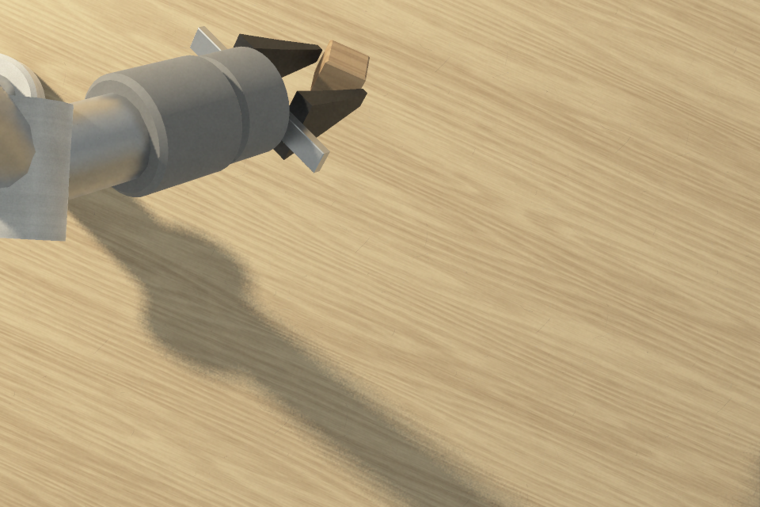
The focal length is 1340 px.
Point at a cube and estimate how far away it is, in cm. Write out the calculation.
Location: (340, 69)
Edges: (318, 64), (365, 76)
Apparent size = √((365 - 318)² + (76 - 64)²) = 49 px
Real size ≈ 2.9 cm
Distance = focal length × real size / apparent size = 1340 × 2.9 / 49 = 79.3 cm
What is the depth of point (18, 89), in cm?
109.7
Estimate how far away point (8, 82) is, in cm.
108.8
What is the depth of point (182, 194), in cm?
113.2
